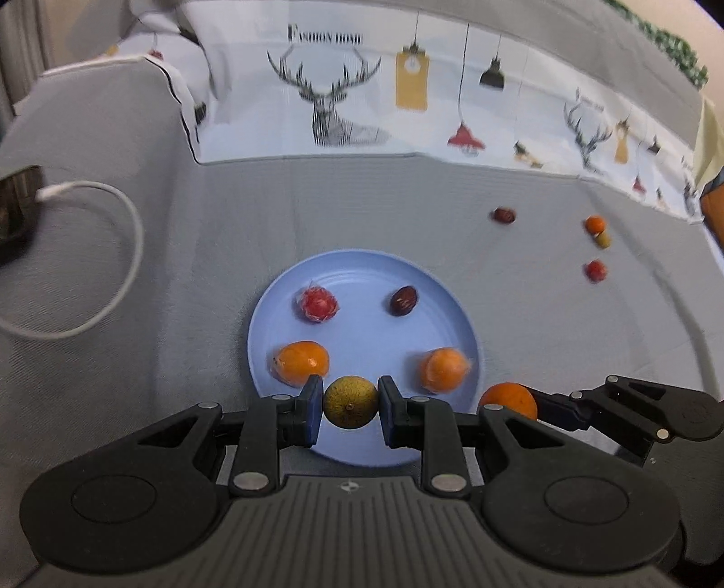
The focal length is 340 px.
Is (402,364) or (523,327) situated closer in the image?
(402,364)

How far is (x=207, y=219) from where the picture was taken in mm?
350

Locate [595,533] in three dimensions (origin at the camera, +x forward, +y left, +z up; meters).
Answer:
(0.036, -0.042, -0.041)

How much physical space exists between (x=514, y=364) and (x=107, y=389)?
1.134ft

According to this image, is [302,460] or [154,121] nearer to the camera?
[302,460]

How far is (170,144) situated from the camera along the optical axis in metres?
0.299

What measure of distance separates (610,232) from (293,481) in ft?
2.205

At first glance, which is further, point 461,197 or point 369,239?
point 461,197

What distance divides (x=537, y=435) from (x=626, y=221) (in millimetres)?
713

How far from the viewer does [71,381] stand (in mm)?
133

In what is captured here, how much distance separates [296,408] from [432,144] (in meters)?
0.532

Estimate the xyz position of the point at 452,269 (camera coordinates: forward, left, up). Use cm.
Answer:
(36.7, -11.2, 3.7)

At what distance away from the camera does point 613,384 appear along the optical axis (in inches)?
6.03

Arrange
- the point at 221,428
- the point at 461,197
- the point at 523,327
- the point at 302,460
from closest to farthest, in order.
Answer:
the point at 221,428, the point at 302,460, the point at 523,327, the point at 461,197

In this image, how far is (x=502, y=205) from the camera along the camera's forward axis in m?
0.458

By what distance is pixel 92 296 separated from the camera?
0.504ft

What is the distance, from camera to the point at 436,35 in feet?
1.445

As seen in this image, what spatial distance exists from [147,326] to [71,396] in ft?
0.349

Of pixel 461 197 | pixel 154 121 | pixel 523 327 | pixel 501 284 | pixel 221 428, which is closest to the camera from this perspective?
pixel 221 428

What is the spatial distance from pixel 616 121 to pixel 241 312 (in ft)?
3.096

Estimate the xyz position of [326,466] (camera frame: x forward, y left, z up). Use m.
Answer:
(0.231, 0.020, -0.123)

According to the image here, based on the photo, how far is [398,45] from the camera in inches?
17.67

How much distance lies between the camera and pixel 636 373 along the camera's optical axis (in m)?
0.321
